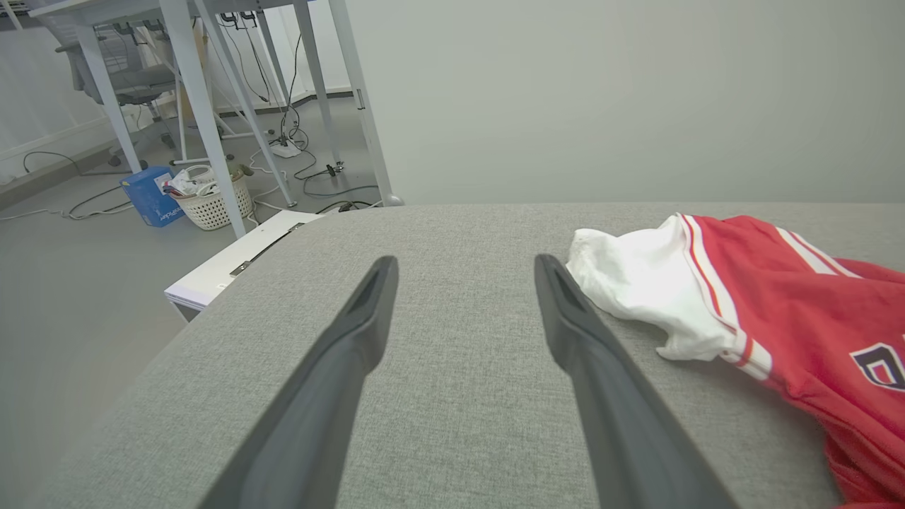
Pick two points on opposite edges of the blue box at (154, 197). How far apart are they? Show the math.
Real size ≈ 21.2 cm
Endpoints: (142, 171), (167, 223)
Size in the image = √((167 - 142)² + (223 - 171)²) = 58 px
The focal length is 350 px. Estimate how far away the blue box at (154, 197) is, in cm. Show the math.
Distance = focal length · real size / size in the image = 350 · 21.2 / 58 = 127.9 cm
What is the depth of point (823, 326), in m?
0.194
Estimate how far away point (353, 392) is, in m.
0.071
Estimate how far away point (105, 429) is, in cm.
22.6
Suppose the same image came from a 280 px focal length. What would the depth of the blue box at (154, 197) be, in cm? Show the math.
Distance = focal length · real size / size in the image = 280 · 21.2 / 58 = 102.3 cm
